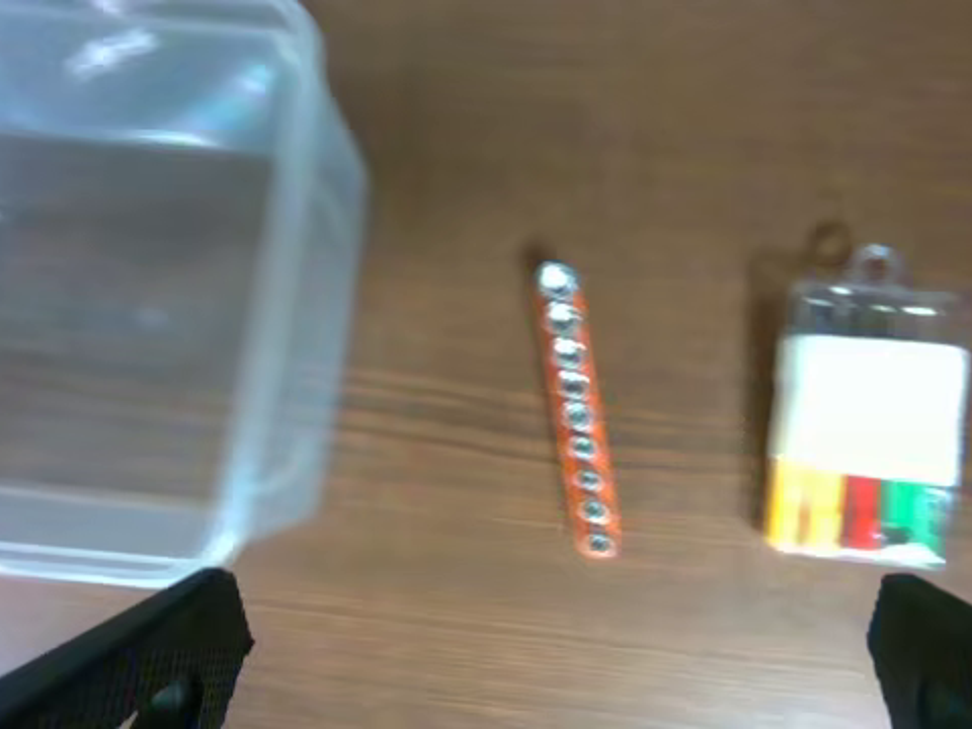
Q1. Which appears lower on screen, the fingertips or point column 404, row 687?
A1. point column 404, row 687

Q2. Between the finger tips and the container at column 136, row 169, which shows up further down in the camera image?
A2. the finger tips

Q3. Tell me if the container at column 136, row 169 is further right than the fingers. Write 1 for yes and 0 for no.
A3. 0

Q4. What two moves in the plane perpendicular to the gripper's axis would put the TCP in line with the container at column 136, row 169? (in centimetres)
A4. left: 19.5 centimetres and up: 2.7 centimetres

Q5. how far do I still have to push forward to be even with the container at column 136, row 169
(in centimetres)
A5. 24.1 centimetres

